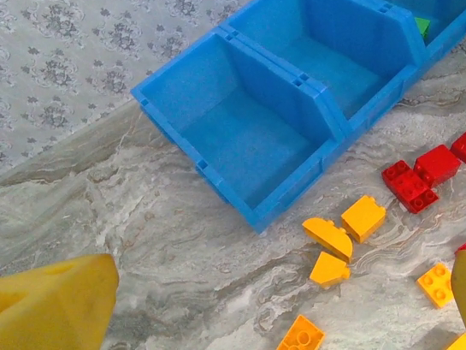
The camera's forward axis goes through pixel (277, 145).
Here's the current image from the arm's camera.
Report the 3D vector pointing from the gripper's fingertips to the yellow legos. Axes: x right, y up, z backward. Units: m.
[0.094, -0.046, -0.280]

